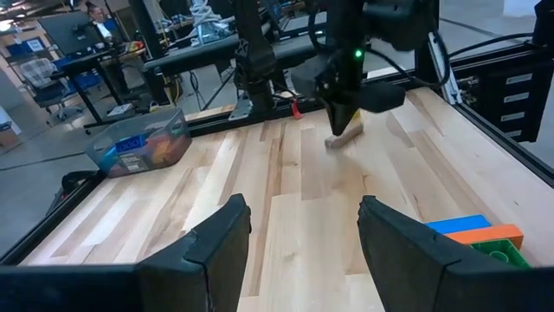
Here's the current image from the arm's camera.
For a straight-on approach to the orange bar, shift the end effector 18cm right and 9cm down.
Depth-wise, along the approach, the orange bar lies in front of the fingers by 11cm.
